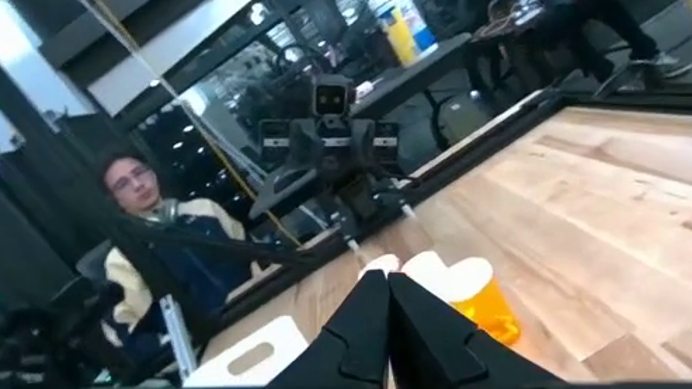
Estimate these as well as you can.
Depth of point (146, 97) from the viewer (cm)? roughly 381.8 centimetres
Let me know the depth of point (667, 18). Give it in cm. roughly 366.0 centimetres
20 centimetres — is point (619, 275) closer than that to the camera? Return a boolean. false
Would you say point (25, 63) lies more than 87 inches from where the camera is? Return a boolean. true
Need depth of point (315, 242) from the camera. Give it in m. roughly 0.935 metres
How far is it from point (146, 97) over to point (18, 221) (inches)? roughly 106.4 inches
